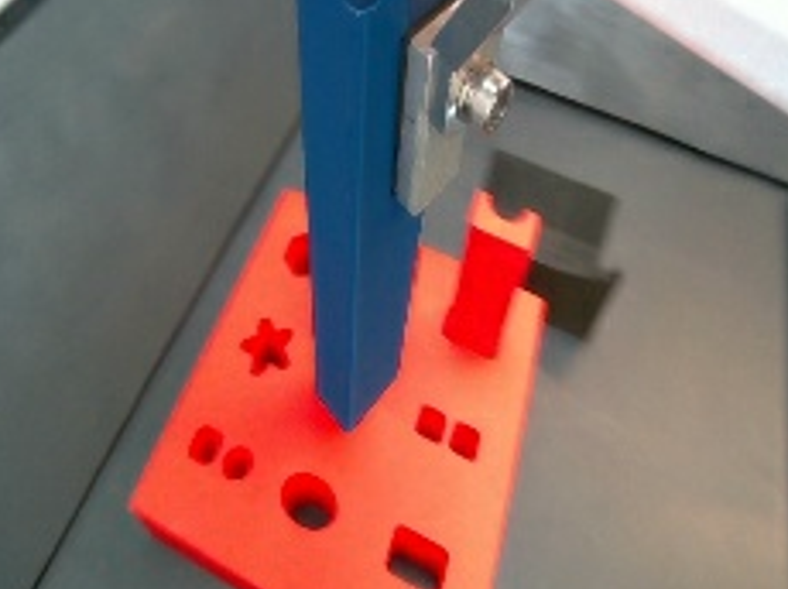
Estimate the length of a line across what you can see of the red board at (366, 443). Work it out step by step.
Actual span ~ 23.0 cm
Edges: (199, 364), (505, 509)
Span in the image = sqrt((505 - 199)**2 + (509 - 364)**2) = 339 px
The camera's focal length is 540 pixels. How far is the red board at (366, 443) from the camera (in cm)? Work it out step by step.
Distance = focal length * actual span / span in the image = 540 * 23.0 / 339 = 36.6 cm
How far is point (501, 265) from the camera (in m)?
0.34
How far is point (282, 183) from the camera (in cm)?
55.1
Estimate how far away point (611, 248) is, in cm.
51.5
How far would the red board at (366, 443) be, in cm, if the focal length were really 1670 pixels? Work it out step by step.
Distance = focal length * actual span / span in the image = 1670 * 23.0 / 339 = 113.3 cm
